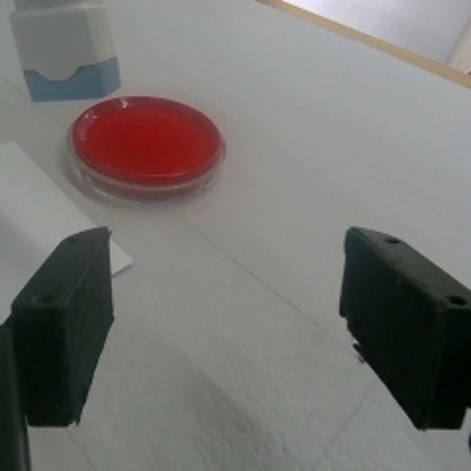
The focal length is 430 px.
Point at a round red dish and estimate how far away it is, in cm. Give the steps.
Position in the image: (148, 146)
Edges: (71, 146), (222, 146)
Apparent size = 222 - 71 = 151 px
Real size ~ 7.4 cm
Depth = focal length * real size / apparent size = 430 * 7.4 / 151 = 21.1 cm
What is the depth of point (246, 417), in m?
0.135
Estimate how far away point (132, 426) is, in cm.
12.9
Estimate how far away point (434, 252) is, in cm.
20.1
